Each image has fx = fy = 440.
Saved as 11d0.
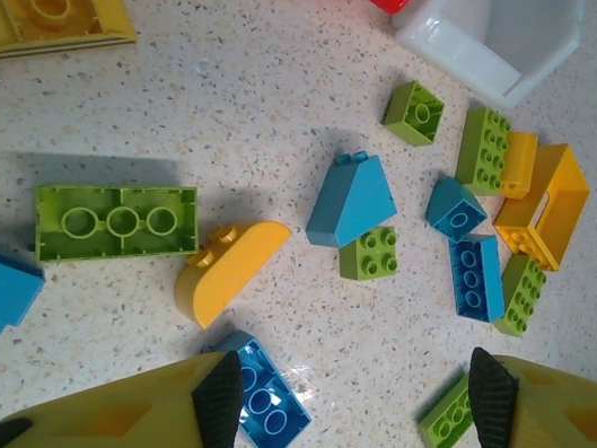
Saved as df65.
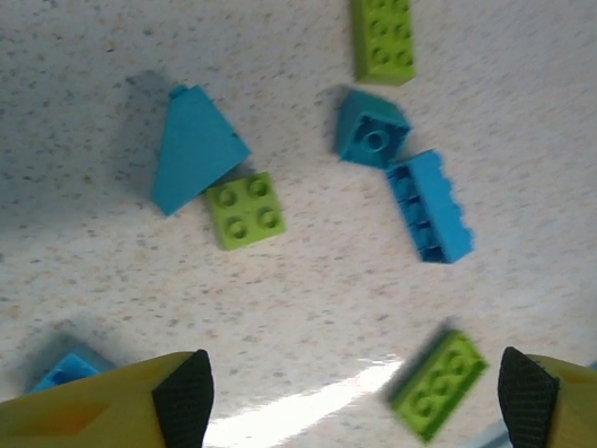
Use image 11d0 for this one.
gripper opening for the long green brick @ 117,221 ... 3.0 centimeters
